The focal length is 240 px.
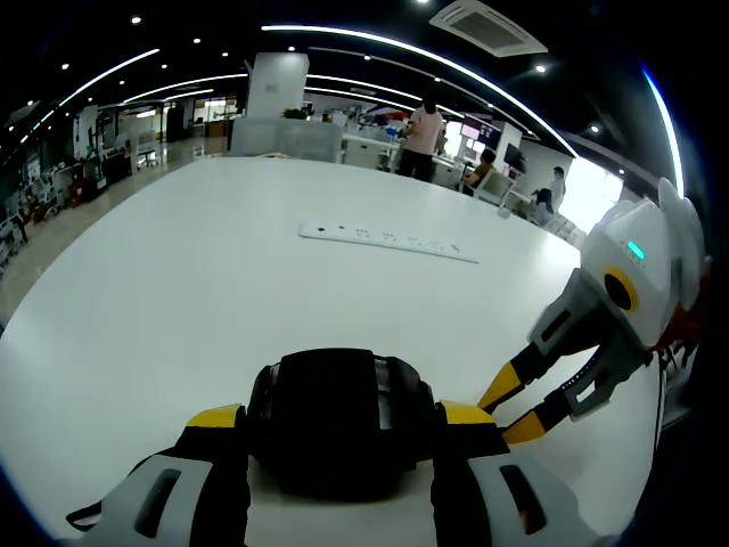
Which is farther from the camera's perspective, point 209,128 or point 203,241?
point 209,128

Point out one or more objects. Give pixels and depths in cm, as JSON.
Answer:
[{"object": "black tape measure case", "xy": [340, 419], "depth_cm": 6.7}]

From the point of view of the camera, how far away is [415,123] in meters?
2.24

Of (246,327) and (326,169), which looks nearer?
(246,327)

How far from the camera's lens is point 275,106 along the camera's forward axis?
3.40 m

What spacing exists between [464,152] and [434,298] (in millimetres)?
4046

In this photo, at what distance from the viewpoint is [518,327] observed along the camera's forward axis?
25.6 centimetres

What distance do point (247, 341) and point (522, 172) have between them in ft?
16.73

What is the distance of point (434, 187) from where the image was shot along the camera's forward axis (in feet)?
2.72

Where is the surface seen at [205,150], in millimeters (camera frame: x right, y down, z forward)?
(-2813, -2688, 3526)

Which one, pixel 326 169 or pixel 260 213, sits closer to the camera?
pixel 260 213

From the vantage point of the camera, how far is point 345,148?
9.030 ft

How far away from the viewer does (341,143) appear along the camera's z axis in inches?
34.05

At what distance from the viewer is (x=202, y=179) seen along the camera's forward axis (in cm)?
46.8

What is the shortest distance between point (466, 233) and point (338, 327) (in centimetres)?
41.5

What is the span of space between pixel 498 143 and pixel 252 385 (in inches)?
175.71

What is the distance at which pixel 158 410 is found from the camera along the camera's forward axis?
0.360ft

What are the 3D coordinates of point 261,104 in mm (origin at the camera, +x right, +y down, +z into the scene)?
(-1663, -3467, 3333)
